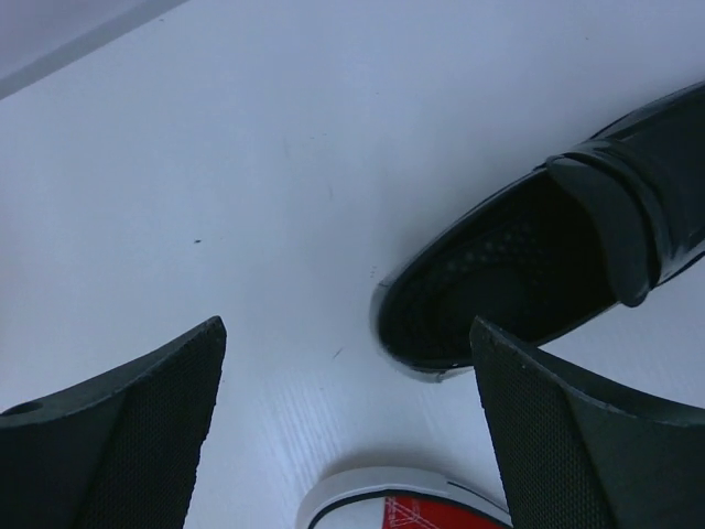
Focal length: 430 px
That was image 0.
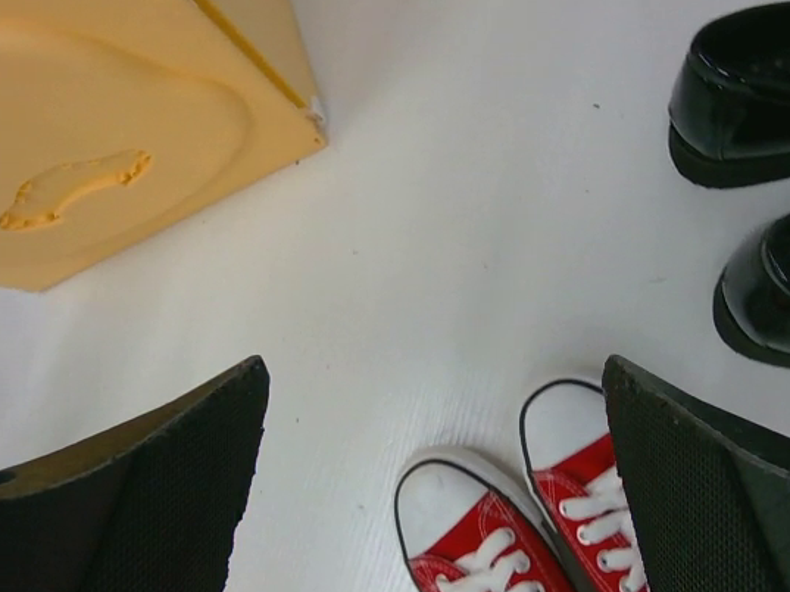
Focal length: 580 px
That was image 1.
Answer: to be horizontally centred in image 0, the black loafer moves left.
